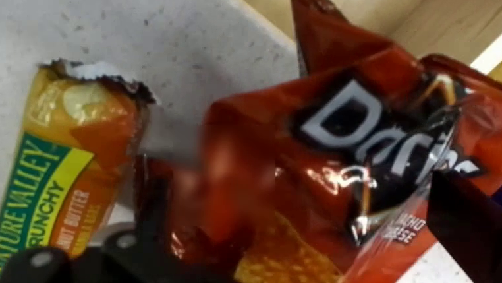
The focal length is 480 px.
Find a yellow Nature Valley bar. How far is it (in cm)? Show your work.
Pixel: (84, 117)
Endpoints: (8, 180), (110, 211)
Size in pixels = √((110 − 8)² + (211 − 180)²) = 107 px
Actual size ≈ 3.7 cm
Distance = focal length × actual size ÷ size in pixels = 480 × 3.7 ÷ 107 = 16.6 cm
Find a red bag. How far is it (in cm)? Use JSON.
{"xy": [325, 146], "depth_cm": 13.6}
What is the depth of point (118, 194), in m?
0.178
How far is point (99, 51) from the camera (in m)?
0.179
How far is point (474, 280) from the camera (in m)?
0.135
